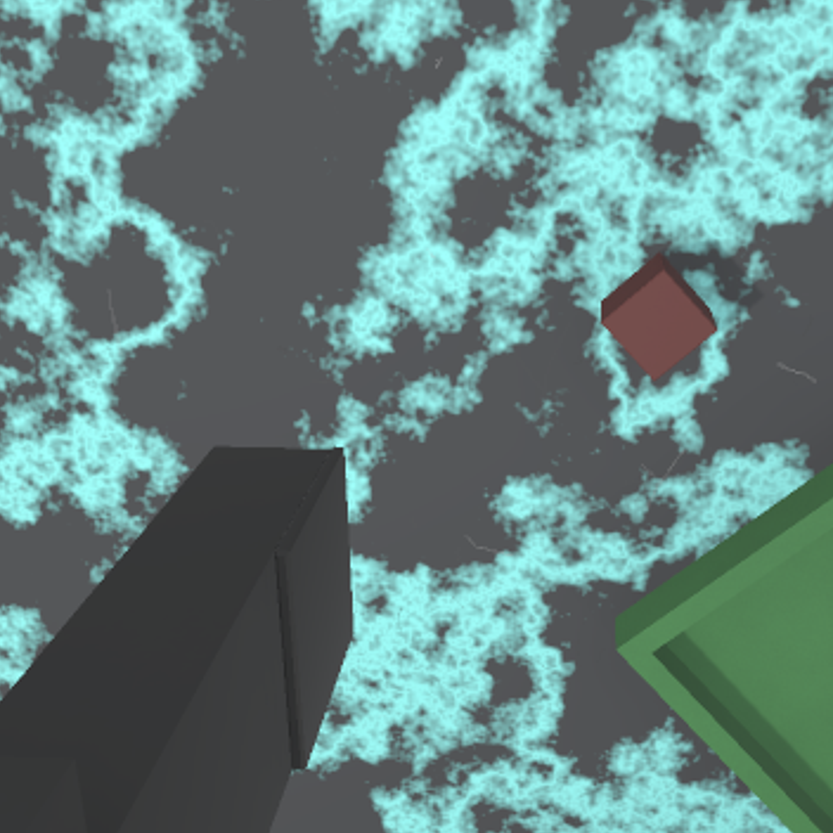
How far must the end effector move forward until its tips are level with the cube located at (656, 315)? I'd say 114 millimetres.
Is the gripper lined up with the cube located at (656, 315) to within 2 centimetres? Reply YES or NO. YES
